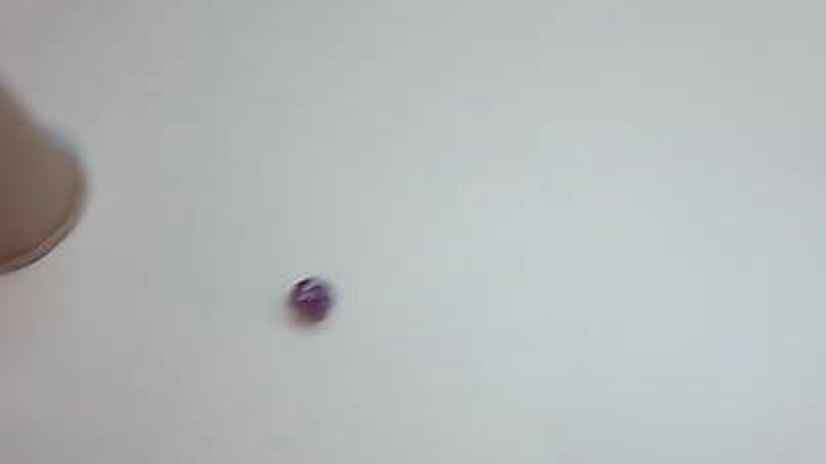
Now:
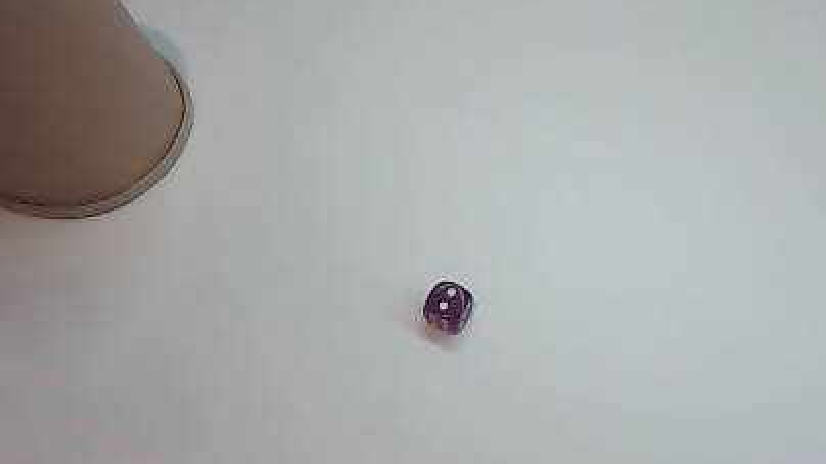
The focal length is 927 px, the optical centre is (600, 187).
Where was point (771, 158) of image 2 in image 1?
[573, 155]
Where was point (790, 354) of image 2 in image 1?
[594, 296]
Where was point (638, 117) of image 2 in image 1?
[463, 139]
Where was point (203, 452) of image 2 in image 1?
[113, 435]
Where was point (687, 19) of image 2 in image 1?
[500, 61]
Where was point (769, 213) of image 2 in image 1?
[573, 195]
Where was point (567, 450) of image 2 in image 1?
[415, 392]
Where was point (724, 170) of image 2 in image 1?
[535, 169]
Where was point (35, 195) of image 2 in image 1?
out of view
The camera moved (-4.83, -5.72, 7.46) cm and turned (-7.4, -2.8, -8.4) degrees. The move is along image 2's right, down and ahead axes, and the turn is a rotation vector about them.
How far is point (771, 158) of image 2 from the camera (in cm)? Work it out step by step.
Match in image 1: (573, 155)
Lens distortion: small
Without the rotation = (573, 155) rotated by (7.4, 2.8, 8.4) degrees = (632, 34)
Disparity in x = 632 - 771 = -139 px
Pixels from centre = 632 - 600 = 32 px
Depth = (focal length · move right - pixels from centre · move ahead) / disparity = (927 · (-4.83) - 32 · 7.46) / (-139) = (-4477.41 - 238.72) / (-139) = -4716.13 / (-139) = 33.9 cm
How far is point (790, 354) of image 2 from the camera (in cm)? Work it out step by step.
Match in image 1: (594, 296)
Lens distortion: small
Without the rotation = (594, 296) rotated by (7.4, 2.8, 8.4) degrees = (632, 177)
Disparity in y = 177 - 354 = -177 px
Pixels from centre = 177 - 187 = -10 px
Depth = (focal length · move down - pixels from centre · move ahead) / disparity = (927 · (-5.72) - (-10) · 7.46) / (-177) = (-5302.44 - (-74.6)) / (-177) = -5227.84 / (-177) = 29.5 cm
